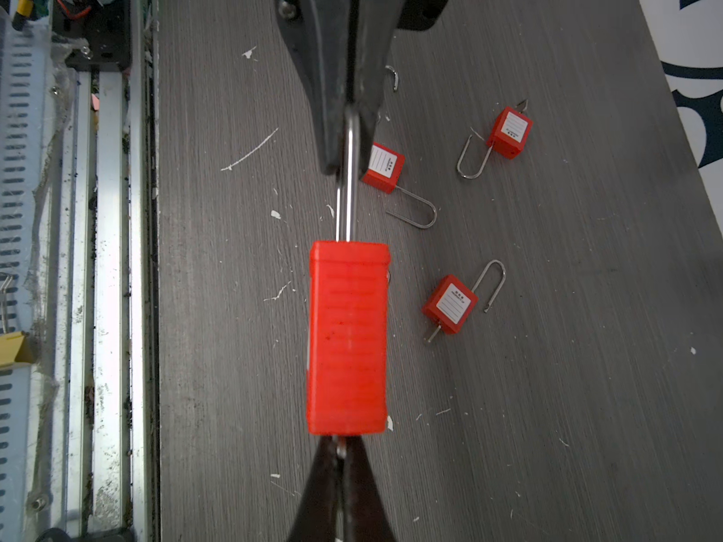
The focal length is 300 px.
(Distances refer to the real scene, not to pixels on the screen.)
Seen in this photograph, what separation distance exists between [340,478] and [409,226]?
0.972ft

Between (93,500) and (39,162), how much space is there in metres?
0.295

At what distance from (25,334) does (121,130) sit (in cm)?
20.3

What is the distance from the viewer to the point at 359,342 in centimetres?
7.6

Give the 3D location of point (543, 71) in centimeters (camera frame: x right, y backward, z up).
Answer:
(25.1, -44.5, 26.1)

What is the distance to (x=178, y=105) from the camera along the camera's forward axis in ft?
1.054

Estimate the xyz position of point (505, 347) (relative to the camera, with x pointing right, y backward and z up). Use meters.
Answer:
(0.156, -0.345, -0.079)

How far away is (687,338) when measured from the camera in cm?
40.1

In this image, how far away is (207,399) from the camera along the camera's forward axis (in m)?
0.270

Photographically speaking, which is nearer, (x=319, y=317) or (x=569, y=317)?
(x=319, y=317)

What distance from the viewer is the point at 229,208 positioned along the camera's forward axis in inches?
12.22

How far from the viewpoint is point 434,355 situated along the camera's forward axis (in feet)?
1.068

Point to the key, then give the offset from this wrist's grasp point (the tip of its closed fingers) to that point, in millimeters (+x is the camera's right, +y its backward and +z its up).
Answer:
(340,450), offset (2, 11, 5)

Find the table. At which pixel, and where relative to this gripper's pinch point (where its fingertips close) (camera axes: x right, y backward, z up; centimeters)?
(583, 422), offset (24.7, -25.4, -10.3)

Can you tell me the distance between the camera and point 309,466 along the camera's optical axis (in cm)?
27.7

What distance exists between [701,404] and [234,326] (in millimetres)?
539

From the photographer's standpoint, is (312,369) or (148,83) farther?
(148,83)

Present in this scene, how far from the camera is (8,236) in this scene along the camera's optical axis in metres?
0.256

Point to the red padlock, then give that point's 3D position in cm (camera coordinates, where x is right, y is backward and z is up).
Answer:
[347,338], at (-0.4, -7.5, -1.6)

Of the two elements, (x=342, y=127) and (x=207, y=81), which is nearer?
(x=342, y=127)
